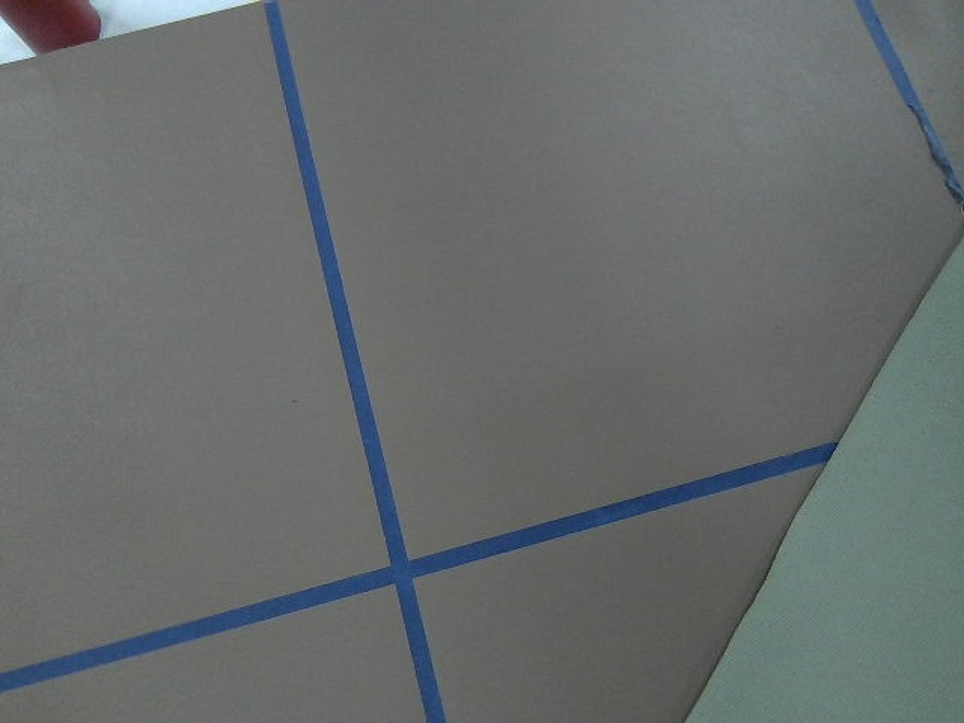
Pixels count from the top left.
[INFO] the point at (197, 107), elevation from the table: 0.000 m
